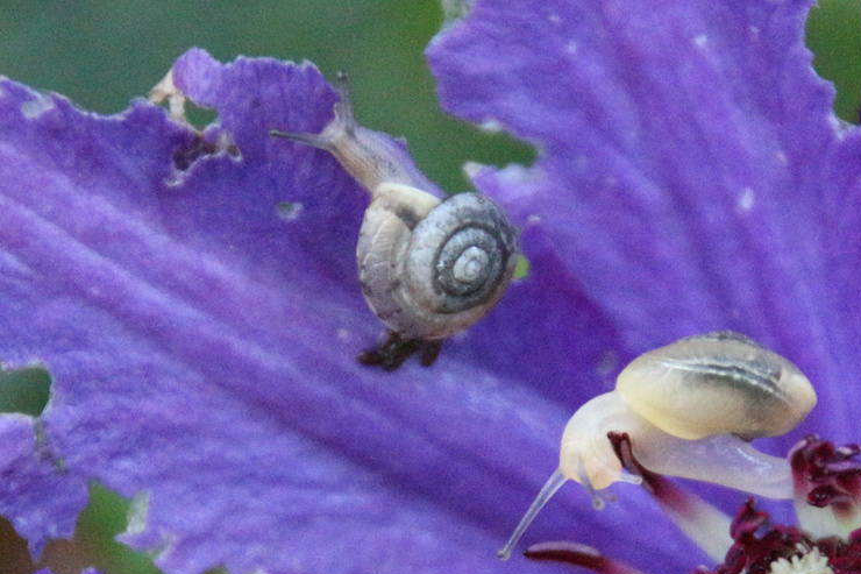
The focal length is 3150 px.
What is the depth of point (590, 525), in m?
0.184
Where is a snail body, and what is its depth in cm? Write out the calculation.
Location: (687, 419)
Opposite edges: (502, 547), (806, 377)
Span in pixels = √((806 - 502)² + (547 - 377)²) = 348 px
True span ≈ 1.9 cm
Distance = focal length × true span / span in pixels = 3150 × 1.9 / 348 = 17.2 cm
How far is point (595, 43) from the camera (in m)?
0.175
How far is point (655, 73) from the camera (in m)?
0.175
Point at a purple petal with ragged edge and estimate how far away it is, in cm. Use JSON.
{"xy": [189, 325], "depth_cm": 17.3}
